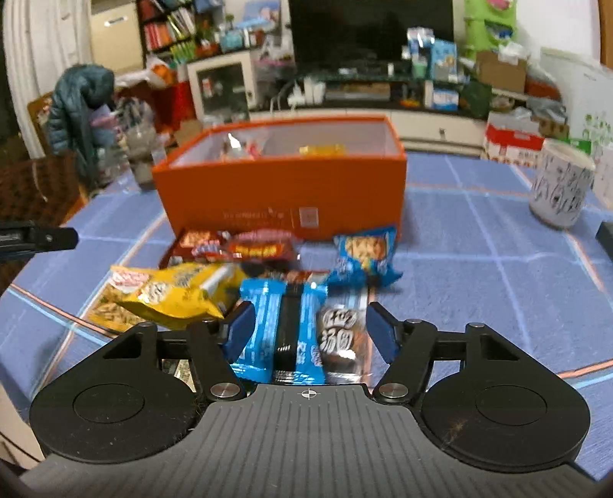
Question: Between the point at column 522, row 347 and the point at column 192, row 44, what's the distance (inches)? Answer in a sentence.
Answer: distance from the point at column 522, row 347 to the point at column 192, row 44 is roughly 91.3 in

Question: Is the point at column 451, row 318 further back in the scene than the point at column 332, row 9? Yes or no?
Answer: no

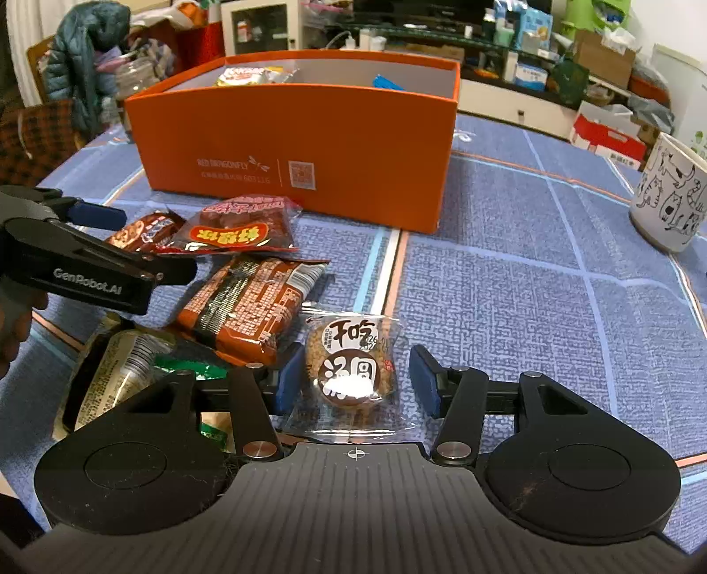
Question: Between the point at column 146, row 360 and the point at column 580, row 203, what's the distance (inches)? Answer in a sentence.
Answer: distance from the point at column 146, row 360 to the point at column 580, row 203 is roughly 15.4 in

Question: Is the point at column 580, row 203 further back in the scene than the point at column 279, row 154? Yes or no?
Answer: yes

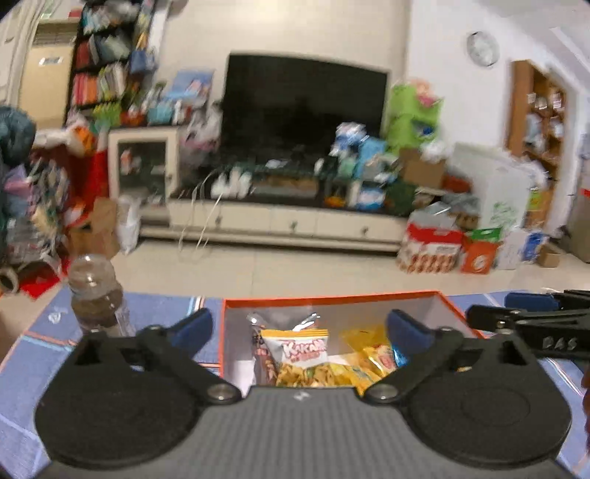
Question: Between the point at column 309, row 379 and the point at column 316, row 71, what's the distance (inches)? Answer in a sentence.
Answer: distance from the point at column 309, row 379 to the point at column 316, row 71 is roughly 66.0 in

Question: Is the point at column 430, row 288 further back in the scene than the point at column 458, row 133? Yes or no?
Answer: no

